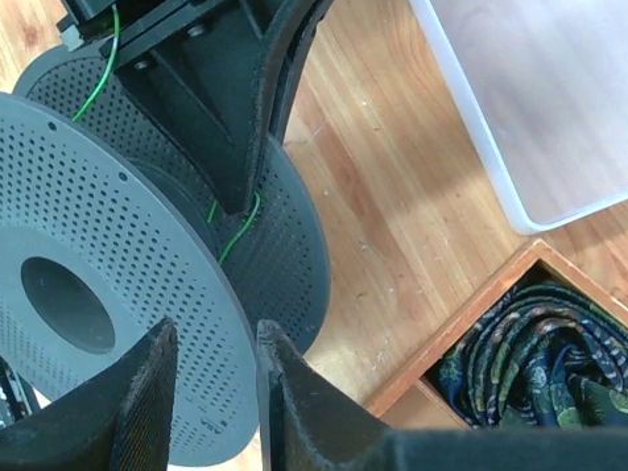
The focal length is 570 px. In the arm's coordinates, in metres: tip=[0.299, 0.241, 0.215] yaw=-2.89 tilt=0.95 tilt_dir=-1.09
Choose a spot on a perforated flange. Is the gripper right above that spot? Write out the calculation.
Perforated flange: at (70, 255)
Spot straight below the gripper: (306, 313)
Offset right in the image ~ -0.081 m
Offset up in the image ~ 0.024 m
Image right, in the arm's axes = (cos(yaw), sin(yaw)) = (cos(-2.89), sin(-2.89)) = (-0.969, -0.249)
Image up, in the arm's axes = (-sin(yaw), cos(yaw)) = (0.249, -0.969)
Move = offset right * image right + offset up * image up = -0.081 * (-0.969, -0.249) + 0.024 * (0.249, -0.969) = (0.084, -0.003) m
Target = tip + move = (0.299, 0.241) + (0.084, -0.003) = (0.383, 0.238) m
Distance to move = sqrt(0.084**2 + (-0.003)**2) = 0.084 m
Lined up (within 0.02 m)? 0.084 >= 0.02, so no
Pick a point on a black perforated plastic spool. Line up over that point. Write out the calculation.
Black perforated plastic spool: at (276, 265)
Spot straight below the gripper: (306, 313)
Offset right in the image ~ -0.012 m
Offset up in the image ~ 0.022 m
Image right, in the arm's axes = (cos(yaw), sin(yaw)) = (cos(-2.89), sin(-2.89)) = (-0.969, -0.249)
Image up, in the arm's axes = (-sin(yaw), cos(yaw)) = (0.249, -0.969)
Move = offset right * image right + offset up * image up = -0.012 * (-0.969, -0.249) + 0.022 * (0.249, -0.969) = (0.017, -0.018) m
Target = tip + move = (0.299, 0.241) + (0.017, -0.018) = (0.316, 0.223) m
Distance to move = sqrt(0.017**2 + (-0.018)**2) = 0.025 m
Lined up before the move (within 0.02 m)? 0.025 >= 0.02, so no
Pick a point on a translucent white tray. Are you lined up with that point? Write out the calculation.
Translucent white tray: at (622, 52)
Spot straight below the gripper: (306, 313)
Offset right in the image ~ 0.152 m
Offset up in the image ~ 0.134 m
Image right, in the arm's axes = (cos(yaw), sin(yaw)) = (cos(-2.89), sin(-2.89)) = (-0.969, -0.249)
Image up, in the arm's axes = (-sin(yaw), cos(yaw)) = (0.249, -0.969)
Move = offset right * image right + offset up * image up = 0.152 * (-0.969, -0.249) + 0.134 * (0.249, -0.969) = (-0.114, -0.168) m
Target = tip + move = (0.299, 0.241) + (-0.114, -0.168) = (0.185, 0.073) m
Distance to move = sqrt((-0.114)**2 + (-0.168)**2) = 0.203 m
Lined up (within 0.02 m)? 0.203 >= 0.02, so no
